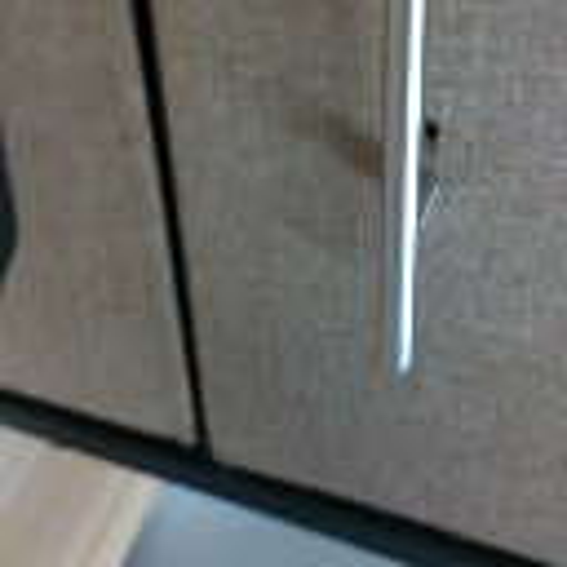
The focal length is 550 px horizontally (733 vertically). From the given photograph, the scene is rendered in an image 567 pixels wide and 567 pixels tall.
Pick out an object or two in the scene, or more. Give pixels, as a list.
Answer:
- long silver bar handle [405, 188]

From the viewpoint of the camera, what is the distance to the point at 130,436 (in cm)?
29.8

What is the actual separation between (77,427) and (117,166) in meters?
0.130

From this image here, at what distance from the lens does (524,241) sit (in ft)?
0.600

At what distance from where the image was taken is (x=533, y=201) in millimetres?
177

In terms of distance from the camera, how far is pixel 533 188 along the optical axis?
0.175 meters

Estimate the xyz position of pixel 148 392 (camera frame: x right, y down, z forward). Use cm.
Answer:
(-7.0, 4.2, 28.1)

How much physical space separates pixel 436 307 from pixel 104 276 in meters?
0.153

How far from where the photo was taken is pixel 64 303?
0.276 metres

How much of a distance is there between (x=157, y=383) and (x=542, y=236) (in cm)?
18.3

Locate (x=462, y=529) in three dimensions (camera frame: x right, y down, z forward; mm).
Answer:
(78, 81, 242)

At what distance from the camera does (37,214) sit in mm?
259

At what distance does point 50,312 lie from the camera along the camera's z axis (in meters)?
0.282

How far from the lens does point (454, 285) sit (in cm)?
19.7

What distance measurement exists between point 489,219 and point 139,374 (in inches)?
7.00
